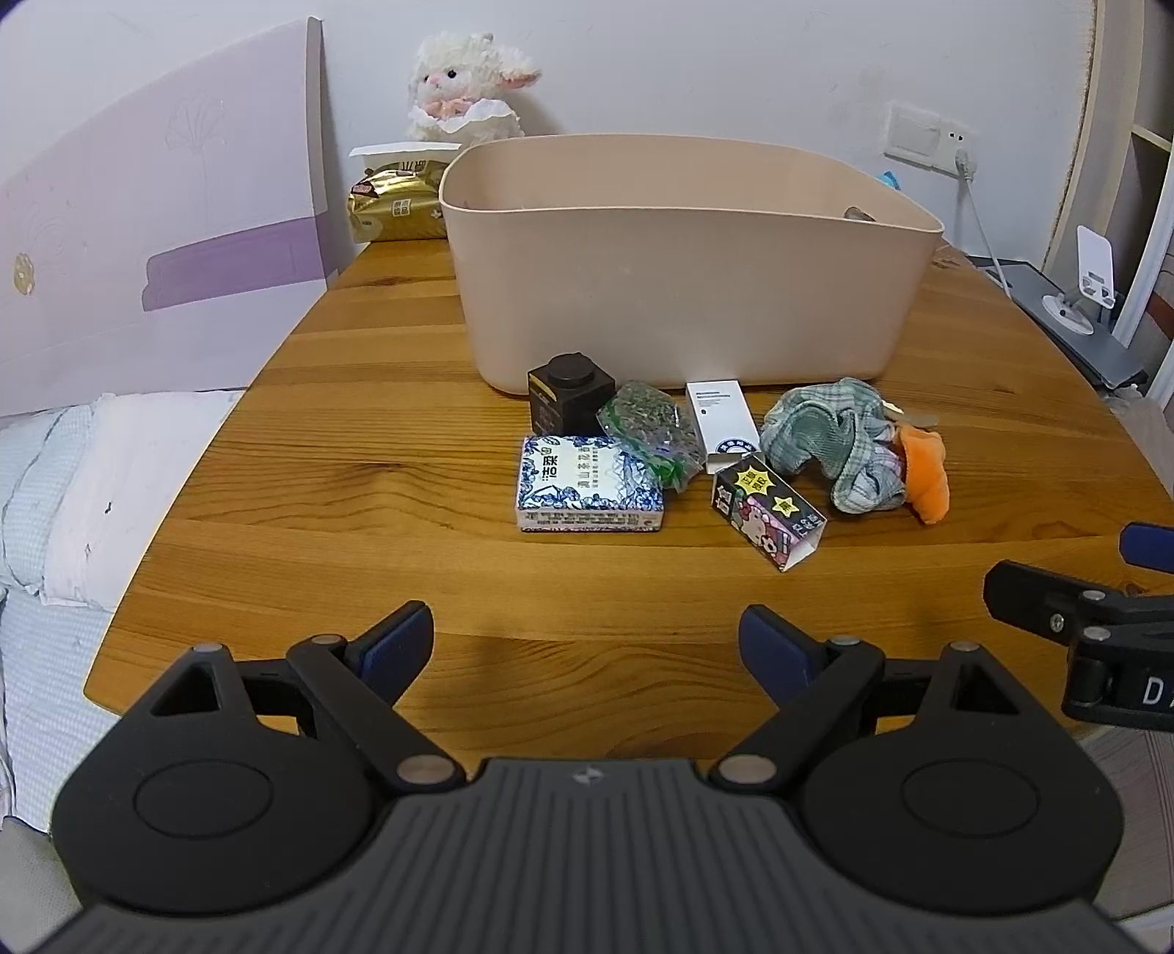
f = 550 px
> what's the real distance the orange plush at (925, 474) to the wooden table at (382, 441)
29.5 centimeters
> In three-dimensional space, how far apart are the white box at (723, 423) and the beige bin at (683, 294)?
7.1 centimeters
> Give the depth of the checked cloth relative to the camera.
24.1 centimeters
> Would the dark cube go between two walls 3 centimeters apart?
No
> How far from the camera would you say the lamb plush at (463, 89) is?
49.6 centimeters
> Now determine: the white box at (723, 423) or the cartoon carton, which is farther from the camera?
The white box
